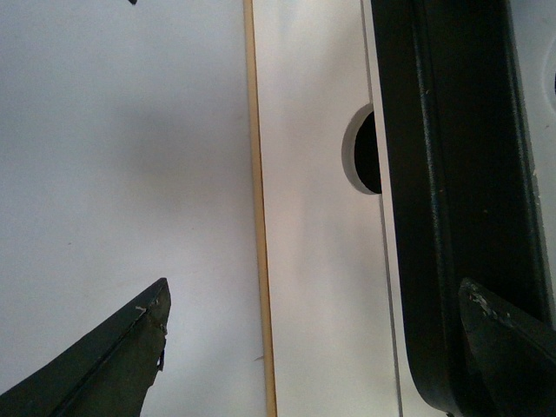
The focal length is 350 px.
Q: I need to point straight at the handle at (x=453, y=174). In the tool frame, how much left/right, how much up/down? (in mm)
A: 37 mm to the right; 34 mm up
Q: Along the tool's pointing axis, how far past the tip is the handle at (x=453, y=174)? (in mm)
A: 6 mm
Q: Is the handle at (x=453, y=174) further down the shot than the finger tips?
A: no
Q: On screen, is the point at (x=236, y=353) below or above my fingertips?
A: below
